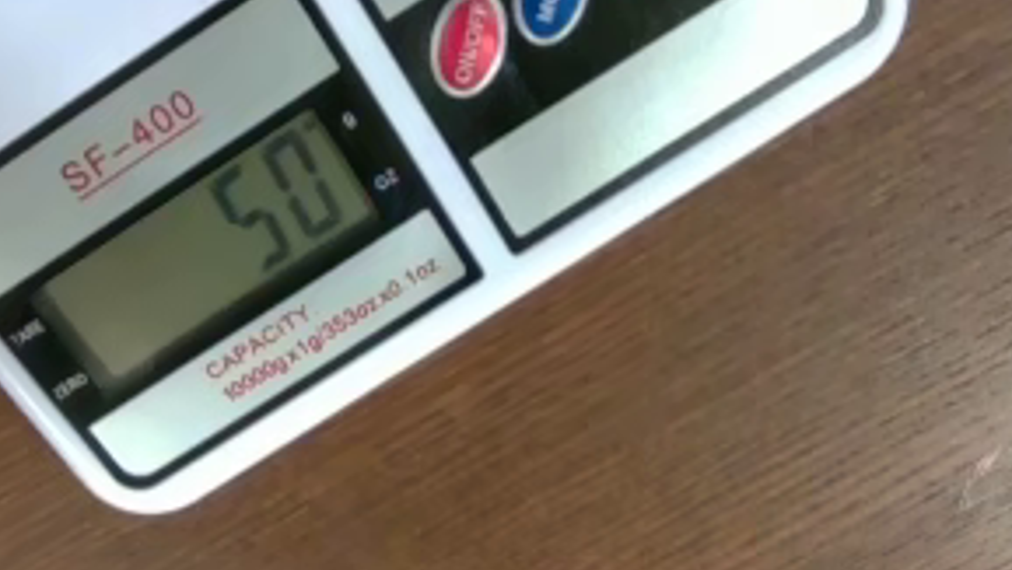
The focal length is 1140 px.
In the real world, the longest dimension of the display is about 5 centimetres.
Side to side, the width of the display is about 2 centimetres.
